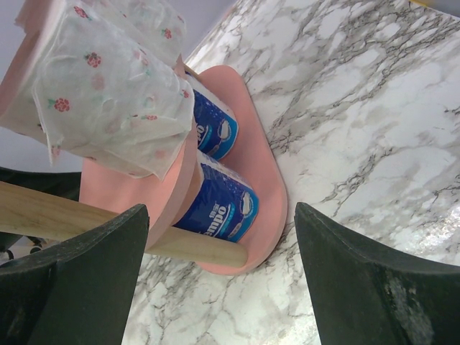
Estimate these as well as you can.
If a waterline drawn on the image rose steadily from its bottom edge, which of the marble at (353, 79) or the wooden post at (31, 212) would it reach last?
the marble
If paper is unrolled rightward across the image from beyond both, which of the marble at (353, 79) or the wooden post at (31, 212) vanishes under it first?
the wooden post
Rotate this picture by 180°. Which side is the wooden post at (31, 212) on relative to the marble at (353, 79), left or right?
right
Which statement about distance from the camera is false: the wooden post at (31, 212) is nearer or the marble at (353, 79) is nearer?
the marble is nearer
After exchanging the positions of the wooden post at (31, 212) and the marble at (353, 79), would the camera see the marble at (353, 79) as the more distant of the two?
no
